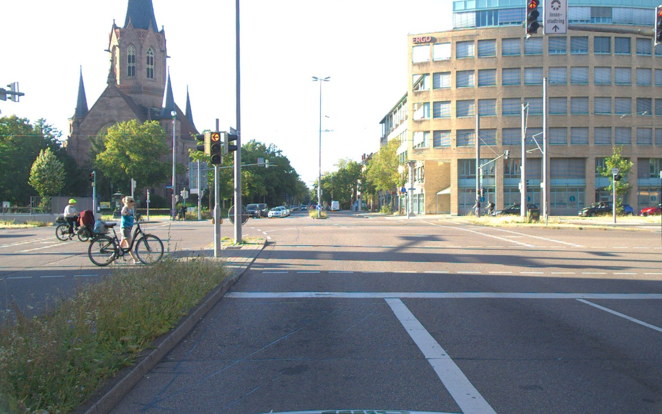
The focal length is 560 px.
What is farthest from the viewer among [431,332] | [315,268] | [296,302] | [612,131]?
[612,131]

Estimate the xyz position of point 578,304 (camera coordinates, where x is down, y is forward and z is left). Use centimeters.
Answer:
(146, 842, -366)

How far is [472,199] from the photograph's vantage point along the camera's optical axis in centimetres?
7021

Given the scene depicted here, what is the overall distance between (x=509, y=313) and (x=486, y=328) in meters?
1.01

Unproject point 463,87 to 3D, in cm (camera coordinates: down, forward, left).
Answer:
(-1381, 6968, -1590)

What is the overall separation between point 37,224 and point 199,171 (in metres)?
26.7

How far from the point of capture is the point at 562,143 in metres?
68.2

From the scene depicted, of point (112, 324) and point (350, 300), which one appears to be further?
point (350, 300)

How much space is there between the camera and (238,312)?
308 inches

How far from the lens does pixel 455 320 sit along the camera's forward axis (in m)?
7.28

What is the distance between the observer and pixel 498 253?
1595 centimetres

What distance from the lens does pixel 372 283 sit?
10.4 meters

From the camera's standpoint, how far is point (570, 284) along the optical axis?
10.4 metres

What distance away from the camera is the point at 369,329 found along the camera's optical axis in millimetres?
6652

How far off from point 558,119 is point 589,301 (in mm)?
64618

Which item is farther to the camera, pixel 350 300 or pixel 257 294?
pixel 257 294

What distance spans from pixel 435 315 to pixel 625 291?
4345mm

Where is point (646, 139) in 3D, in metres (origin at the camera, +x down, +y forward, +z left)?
(-7.56, 69.24, -38.57)

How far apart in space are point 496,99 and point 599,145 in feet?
44.5

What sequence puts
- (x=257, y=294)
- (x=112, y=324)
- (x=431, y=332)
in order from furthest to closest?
1. (x=257, y=294)
2. (x=431, y=332)
3. (x=112, y=324)

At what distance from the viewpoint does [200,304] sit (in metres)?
7.58

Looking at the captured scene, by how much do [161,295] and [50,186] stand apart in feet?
195

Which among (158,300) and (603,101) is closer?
(158,300)
